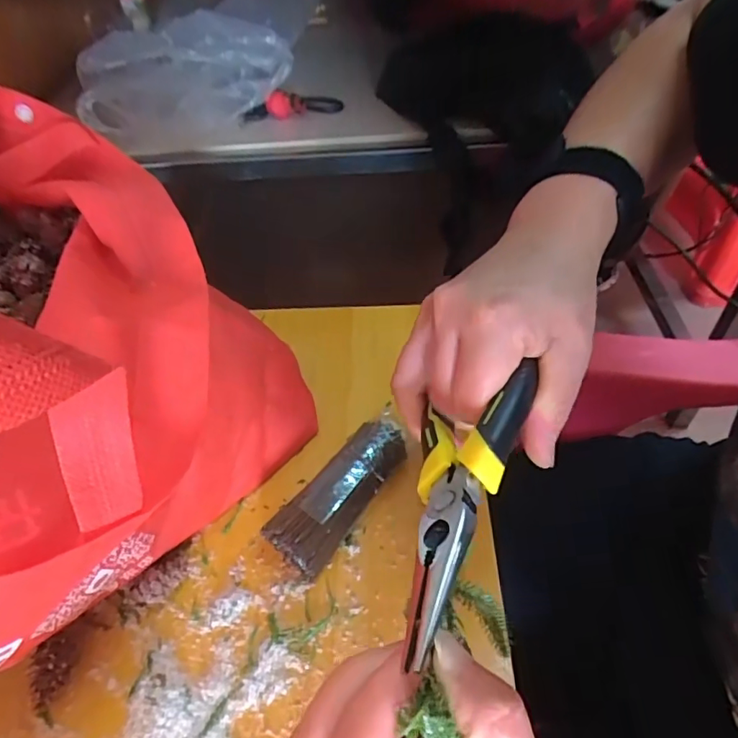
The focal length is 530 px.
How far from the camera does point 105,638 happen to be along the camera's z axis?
0.297 m

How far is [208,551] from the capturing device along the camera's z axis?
32.9cm

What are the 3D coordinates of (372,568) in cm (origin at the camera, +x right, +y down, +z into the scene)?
(0.2, 11.9, 31.6)

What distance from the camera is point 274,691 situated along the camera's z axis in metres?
0.273

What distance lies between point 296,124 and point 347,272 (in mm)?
196

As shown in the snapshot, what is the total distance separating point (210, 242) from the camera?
0.717 m

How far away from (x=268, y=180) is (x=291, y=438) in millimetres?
373

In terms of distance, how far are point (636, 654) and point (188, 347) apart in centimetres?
35.2

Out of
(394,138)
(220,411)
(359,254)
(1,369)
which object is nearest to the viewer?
(1,369)

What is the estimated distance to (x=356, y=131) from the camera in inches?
23.80

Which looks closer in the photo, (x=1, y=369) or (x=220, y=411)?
(x=1, y=369)

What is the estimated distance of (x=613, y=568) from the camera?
0.388 meters

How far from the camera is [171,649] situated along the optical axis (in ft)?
0.953

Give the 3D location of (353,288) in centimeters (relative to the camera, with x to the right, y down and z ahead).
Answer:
(-2.2, -11.6, 75.8)

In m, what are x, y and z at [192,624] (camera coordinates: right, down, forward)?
(-0.100, 0.145, 0.300)

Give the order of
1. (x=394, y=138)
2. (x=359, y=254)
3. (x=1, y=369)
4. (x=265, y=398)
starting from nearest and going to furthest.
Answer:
(x=1, y=369)
(x=265, y=398)
(x=394, y=138)
(x=359, y=254)

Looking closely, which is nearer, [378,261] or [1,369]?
[1,369]

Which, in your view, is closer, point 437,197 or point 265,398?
point 265,398

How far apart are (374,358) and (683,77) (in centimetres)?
42.5

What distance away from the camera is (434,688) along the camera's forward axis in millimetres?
150

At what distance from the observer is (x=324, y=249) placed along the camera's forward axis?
70.8cm

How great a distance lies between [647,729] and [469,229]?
1.759 ft

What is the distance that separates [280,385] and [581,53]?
90.1 cm
